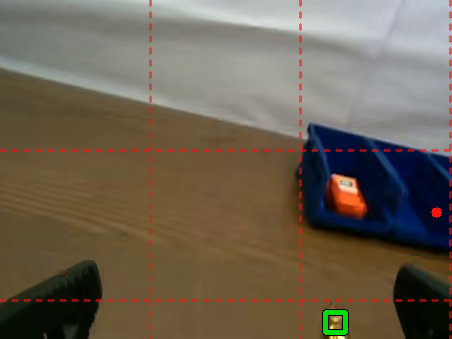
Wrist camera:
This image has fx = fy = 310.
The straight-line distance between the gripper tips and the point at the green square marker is 24.2 cm.
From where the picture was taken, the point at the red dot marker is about 42.7 cm away.
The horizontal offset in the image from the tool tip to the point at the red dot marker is 25.6 cm to the right.
